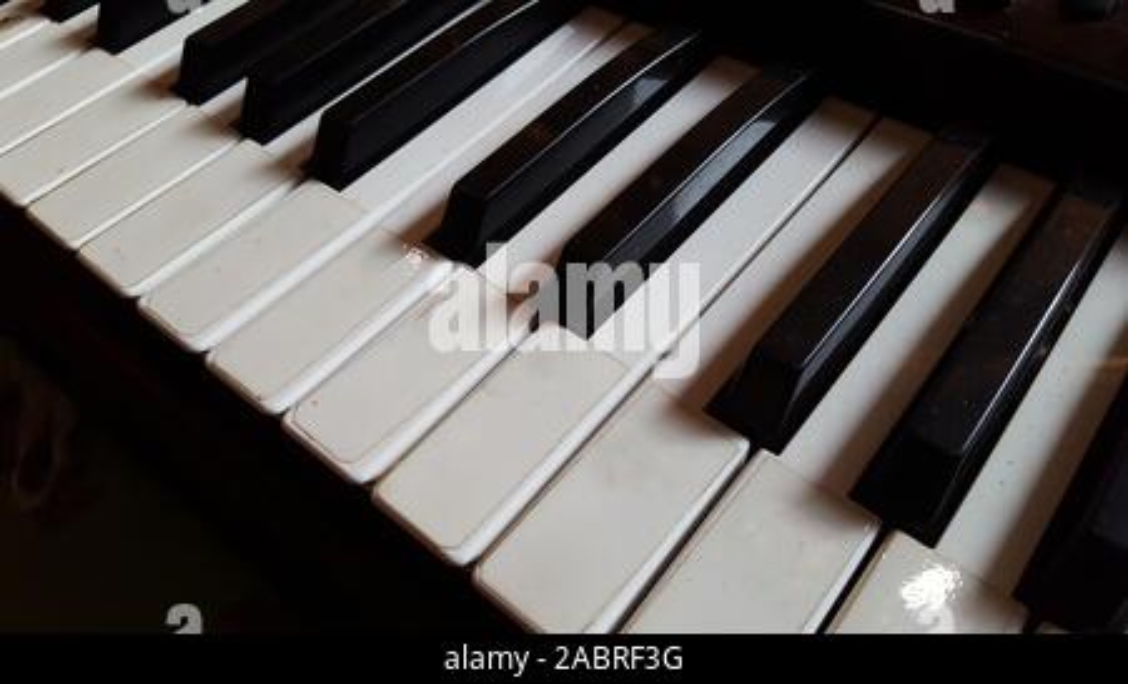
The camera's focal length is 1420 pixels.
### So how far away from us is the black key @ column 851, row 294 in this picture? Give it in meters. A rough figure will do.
around 0.29 m

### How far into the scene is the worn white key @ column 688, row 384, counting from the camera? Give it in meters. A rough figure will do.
around 0.29 m

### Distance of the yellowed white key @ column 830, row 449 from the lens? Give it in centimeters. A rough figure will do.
around 28 cm

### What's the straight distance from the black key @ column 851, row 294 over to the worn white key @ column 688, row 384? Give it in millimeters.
around 38 mm

